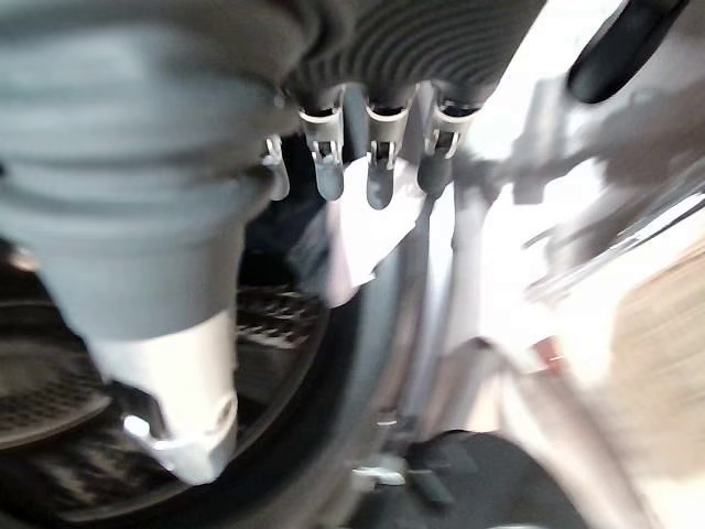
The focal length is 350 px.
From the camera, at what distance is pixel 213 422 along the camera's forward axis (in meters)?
0.094

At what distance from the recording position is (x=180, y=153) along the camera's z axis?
0.174 feet

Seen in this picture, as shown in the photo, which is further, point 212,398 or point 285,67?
point 212,398

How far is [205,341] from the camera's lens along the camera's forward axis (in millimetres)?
79

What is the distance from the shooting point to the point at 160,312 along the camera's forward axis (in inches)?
2.74

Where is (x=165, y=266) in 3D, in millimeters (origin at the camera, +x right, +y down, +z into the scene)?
(-31, -3, 64)

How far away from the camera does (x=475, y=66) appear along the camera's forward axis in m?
0.075

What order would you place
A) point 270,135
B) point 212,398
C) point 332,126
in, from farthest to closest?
point 332,126
point 212,398
point 270,135

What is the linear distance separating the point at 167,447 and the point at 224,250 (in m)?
0.062

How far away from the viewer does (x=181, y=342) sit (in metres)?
0.076

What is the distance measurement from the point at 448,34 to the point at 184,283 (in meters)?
0.067

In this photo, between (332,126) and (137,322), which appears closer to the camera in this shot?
(137,322)

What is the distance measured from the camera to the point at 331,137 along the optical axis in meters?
0.151

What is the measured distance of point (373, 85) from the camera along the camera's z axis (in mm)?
75

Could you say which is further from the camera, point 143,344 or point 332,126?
point 332,126

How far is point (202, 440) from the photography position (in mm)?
95

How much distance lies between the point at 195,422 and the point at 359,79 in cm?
9.1

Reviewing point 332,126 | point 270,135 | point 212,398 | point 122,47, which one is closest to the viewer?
point 122,47

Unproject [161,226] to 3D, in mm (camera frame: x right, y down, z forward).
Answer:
(-29, -9, 58)

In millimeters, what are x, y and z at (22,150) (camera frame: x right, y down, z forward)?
(-44, -18, 49)

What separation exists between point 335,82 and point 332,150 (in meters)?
0.091
